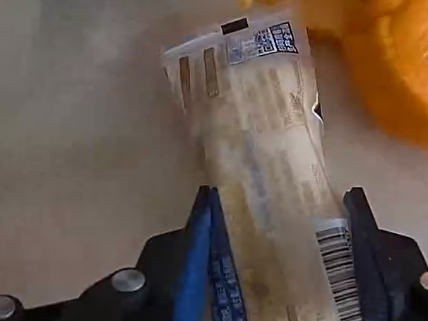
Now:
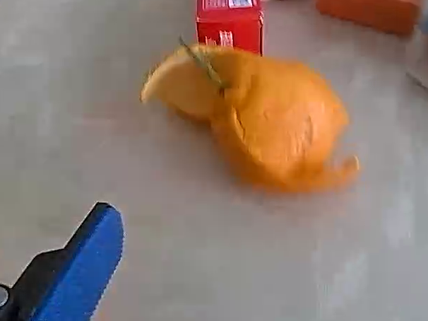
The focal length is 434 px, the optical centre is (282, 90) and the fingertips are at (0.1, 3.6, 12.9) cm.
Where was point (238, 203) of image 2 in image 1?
[371, 156]
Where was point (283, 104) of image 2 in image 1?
out of view
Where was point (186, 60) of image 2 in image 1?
out of view
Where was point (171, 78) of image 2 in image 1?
out of view
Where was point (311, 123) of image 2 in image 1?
out of view
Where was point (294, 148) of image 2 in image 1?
out of view
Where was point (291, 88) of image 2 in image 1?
out of view
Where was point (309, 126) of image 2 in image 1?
out of view
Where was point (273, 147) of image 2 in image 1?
out of view
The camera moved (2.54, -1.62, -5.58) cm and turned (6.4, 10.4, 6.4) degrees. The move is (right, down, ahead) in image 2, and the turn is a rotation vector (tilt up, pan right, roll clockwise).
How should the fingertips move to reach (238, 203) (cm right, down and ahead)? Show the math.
Same point in image 1: (371, 156)
Lens distortion: small
Without the rotation = (371, 156) rotated by (-6.4, -10.4, -6.4) degrees = (302, 199)
Parallax in x = 302 - 238 = 64 px
Pixels from centre = 302 - 282 = 20 px
Depth = (focal length * move right - pixels from centre * move ahead) / parallax = (434 * 2.54 - 20 * (-5.58)) / 64 = (1102.36 - (-111.6)) / 64 = 1213.96 / 64 = 19.0 cm
Right of the camera = (x - centre x) * depth / focal length = (238 - 282) * 19.0 / 434 = -1.9 cm
Down from the camera = (y - centre y) * depth / focal length = (203 - 90) * 19.0 / 434 = 4.9 cm
From the fingertips = (right, down, depth) - fingertips = (-1.9, 4.9, 19.0) - (0.1, 3.6, 12.9) = (-2.0, 1.3, 6.1) cm
Would the fingertips close on that exact spot? no
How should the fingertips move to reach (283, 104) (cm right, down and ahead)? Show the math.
Same point in image 1: out of view, so can't triangulate
Estimated depth: about 18.4 cm
Right of the camera = (x - centre x) * depth / focal length = (283 - 282) * 18.4 / 434 = 0.0 cm
Down from the camera = (y - centre y) * depth / focal length = (104 - 90) * 18.4 / 434 = 0.6 cm
From the fingertips = (right, down, depth) - fingertips = (0.0, 0.6, 18.4) - (0.1, 3.6, 12.9) = (-0.1, -3.0, 5.5) cm
Would the fingertips close on that exact spot? no
